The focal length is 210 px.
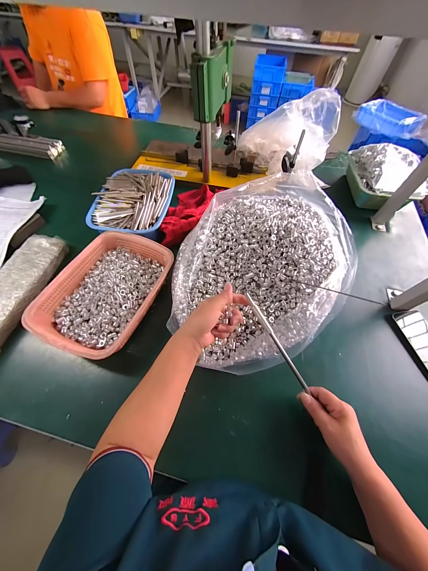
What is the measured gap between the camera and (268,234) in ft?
1.521

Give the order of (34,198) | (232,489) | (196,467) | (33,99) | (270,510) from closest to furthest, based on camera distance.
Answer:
1. (270,510)
2. (232,489)
3. (196,467)
4. (34,198)
5. (33,99)

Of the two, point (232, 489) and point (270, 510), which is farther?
point (232, 489)

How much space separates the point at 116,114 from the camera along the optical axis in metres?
1.177

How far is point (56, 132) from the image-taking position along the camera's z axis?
1043 mm

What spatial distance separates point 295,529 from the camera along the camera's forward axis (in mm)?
232

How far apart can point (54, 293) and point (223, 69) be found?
69.4 centimetres

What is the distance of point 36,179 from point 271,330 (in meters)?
0.960

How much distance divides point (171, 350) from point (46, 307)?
0.307 metres

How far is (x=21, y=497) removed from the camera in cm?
82.8

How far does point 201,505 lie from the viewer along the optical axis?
0.790ft

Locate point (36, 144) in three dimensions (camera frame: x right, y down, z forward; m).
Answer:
(-0.669, -0.531, 0.776)

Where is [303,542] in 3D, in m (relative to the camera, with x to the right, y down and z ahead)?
(0.095, 0.274, 0.219)

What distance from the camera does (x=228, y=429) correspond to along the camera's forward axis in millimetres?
397

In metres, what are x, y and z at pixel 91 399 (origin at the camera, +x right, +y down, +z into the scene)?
(-0.238, 0.221, 0.397)

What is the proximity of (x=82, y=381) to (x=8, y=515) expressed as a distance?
0.959 meters

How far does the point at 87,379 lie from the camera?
41.2cm

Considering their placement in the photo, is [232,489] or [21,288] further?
[21,288]

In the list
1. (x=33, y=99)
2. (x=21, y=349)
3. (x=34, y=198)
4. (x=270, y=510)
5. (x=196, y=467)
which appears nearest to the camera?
(x=270, y=510)

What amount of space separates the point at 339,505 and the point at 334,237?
20.19 inches

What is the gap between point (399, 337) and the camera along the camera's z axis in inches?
18.72

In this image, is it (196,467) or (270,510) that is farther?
(196,467)

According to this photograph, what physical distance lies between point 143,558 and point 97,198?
705 mm
